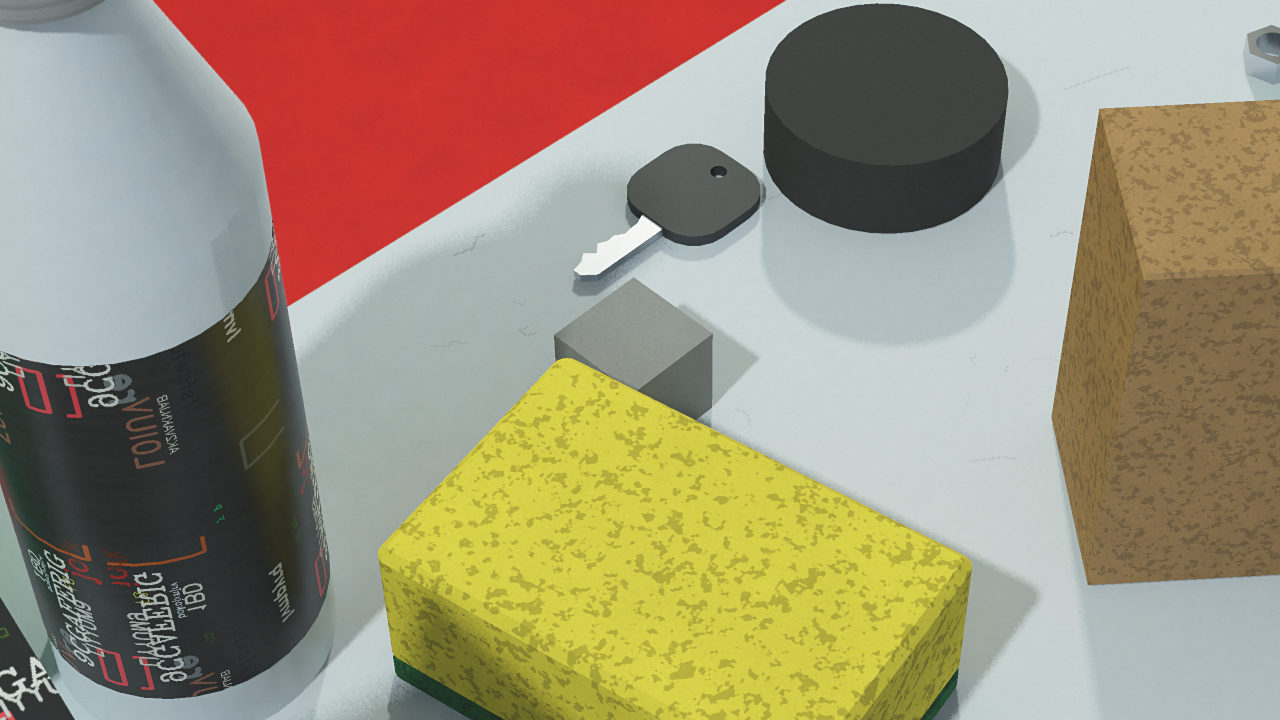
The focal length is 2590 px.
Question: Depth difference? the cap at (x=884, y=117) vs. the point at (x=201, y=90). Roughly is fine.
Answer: 18 centimeters.

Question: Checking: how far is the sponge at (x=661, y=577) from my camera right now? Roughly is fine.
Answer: 49 centimeters.

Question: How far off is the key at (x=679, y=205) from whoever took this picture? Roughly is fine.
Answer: 61 centimeters.

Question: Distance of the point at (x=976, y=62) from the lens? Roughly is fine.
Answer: 61 centimeters.

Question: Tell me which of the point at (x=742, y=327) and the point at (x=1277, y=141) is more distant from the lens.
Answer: The point at (x=742, y=327).

